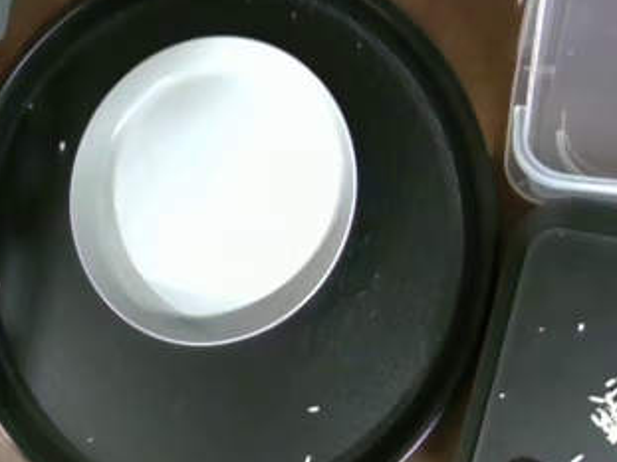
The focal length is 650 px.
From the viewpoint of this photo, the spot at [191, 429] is 0.39 m away.
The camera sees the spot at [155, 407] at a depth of 0.40 m.
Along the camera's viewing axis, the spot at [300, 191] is 0.39 m out.
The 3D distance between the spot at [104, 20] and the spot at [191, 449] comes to 0.30 m.
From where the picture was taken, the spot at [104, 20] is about 0.44 m away.
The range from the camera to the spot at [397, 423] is 0.36 m.
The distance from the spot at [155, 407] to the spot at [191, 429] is 0.03 m.
